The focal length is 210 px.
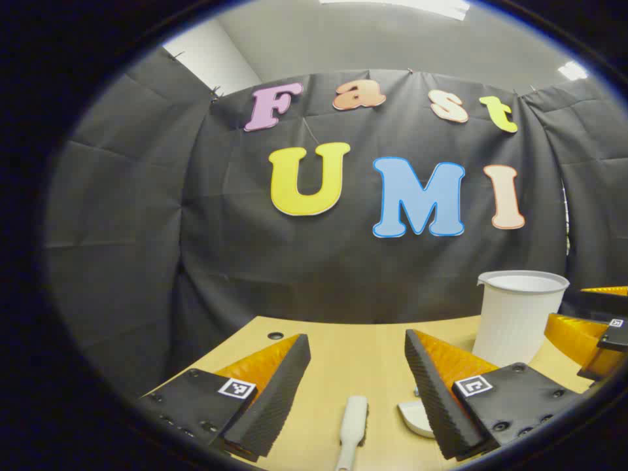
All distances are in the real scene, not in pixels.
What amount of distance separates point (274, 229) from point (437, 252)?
614 millimetres

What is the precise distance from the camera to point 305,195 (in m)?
0.760

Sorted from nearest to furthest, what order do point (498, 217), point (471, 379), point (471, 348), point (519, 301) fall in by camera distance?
point (471, 379)
point (519, 301)
point (471, 348)
point (498, 217)

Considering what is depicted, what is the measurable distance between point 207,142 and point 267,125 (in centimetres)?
36.5

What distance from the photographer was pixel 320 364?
1.549ft

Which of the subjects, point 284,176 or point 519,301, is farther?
point 284,176

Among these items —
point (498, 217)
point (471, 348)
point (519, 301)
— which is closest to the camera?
point (519, 301)

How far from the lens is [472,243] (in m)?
0.613

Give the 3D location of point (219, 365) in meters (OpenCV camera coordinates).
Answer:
(-0.288, 0.396, 0.431)

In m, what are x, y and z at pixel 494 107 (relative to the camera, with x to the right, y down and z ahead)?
(0.850, -0.766, 0.548)

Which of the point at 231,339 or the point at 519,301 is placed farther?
the point at 231,339

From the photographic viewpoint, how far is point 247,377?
93 millimetres

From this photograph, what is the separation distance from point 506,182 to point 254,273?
3.714 feet

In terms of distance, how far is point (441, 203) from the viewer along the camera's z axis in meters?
0.645

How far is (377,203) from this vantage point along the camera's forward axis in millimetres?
706

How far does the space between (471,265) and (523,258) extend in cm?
29.2

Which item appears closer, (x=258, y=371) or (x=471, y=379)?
(x=471, y=379)

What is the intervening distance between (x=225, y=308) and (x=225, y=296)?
65 millimetres

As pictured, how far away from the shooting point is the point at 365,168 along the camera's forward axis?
0.719m

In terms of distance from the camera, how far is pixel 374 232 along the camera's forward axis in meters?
0.703

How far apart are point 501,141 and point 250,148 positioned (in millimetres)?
1148

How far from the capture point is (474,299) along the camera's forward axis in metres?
0.602

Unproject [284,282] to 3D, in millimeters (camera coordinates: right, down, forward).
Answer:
(-117, 202, 772)
